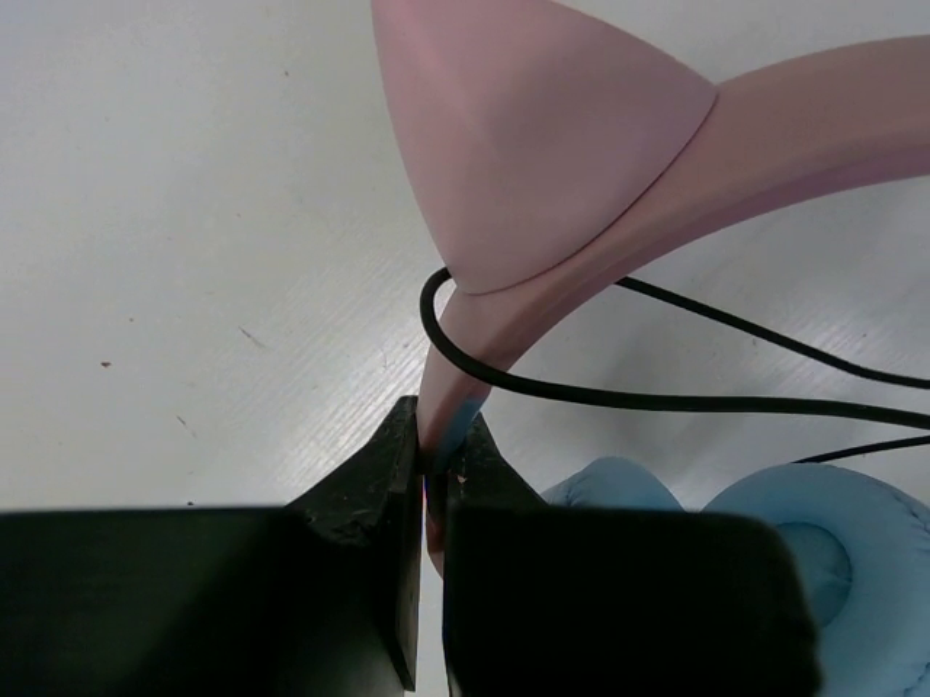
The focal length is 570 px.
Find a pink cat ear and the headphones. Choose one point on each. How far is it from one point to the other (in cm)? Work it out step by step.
Pink cat ear: pixel (538, 116), depth ≈ 8.0 cm
Headphones: pixel (570, 153), depth ≈ 8.0 cm
Offset across the image ≈ 0.7 cm
Depth offset = 8.0 - 8.0 = 0.0 cm
Straight-line distance = sqrt(offset across the image^2 + depth offset^2) = sqrt(0.7^2 + 0.0^2) = 0.7 cm
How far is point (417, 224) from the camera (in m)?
0.296
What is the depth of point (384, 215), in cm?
29.8
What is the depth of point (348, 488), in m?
0.090
